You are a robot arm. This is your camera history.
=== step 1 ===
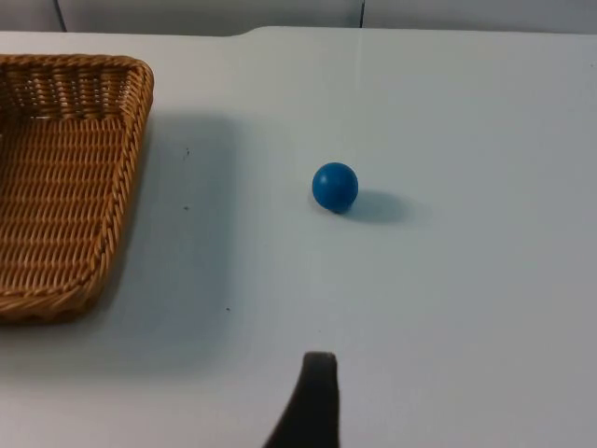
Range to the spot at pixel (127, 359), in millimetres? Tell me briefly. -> About 430 mm from the camera.
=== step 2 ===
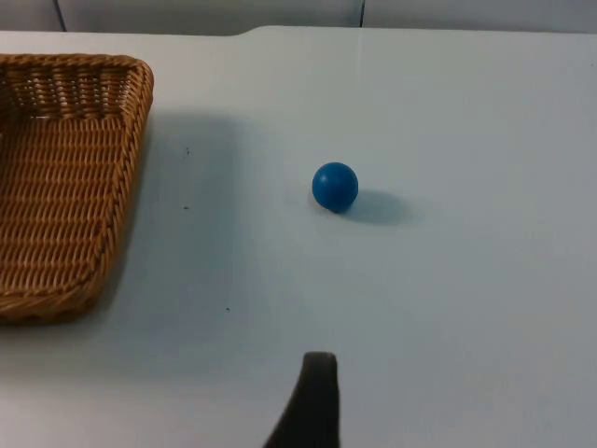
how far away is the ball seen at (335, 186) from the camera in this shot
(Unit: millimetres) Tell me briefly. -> Looks like 503 mm.
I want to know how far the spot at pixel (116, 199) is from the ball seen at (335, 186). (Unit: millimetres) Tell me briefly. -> About 188 mm.
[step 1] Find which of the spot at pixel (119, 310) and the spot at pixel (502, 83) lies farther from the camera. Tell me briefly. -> The spot at pixel (502, 83) is further away.
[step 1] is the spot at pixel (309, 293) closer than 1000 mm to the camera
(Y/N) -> Y
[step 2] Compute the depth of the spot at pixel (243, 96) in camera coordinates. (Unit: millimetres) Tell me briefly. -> About 651 mm.
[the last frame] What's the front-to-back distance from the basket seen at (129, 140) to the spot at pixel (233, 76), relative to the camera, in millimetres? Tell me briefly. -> Roughly 151 mm farther from the camera.
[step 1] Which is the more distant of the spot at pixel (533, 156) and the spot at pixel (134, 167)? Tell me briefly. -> The spot at pixel (533, 156), by depth.
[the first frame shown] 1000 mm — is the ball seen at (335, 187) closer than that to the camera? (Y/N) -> Y
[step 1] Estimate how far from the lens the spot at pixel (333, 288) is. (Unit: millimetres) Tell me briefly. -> Approximately 477 mm.
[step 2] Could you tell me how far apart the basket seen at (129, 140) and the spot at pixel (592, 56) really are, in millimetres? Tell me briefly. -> Just about 576 mm.
